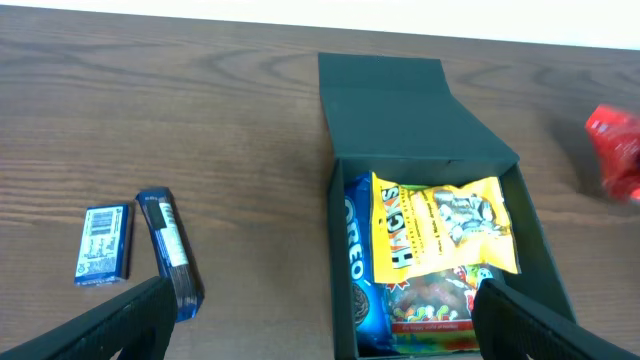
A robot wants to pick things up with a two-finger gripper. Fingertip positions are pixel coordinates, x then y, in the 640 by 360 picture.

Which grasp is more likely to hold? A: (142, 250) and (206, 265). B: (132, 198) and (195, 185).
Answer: A

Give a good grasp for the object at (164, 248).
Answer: [[146, 259], [194, 239]]

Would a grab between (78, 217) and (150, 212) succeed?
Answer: No

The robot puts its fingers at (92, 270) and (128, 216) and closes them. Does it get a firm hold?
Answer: No

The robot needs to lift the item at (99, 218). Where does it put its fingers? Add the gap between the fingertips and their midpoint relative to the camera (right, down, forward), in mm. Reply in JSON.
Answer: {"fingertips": [[78, 250], [142, 242]], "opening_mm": 60, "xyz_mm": [-216, 67, 328]}

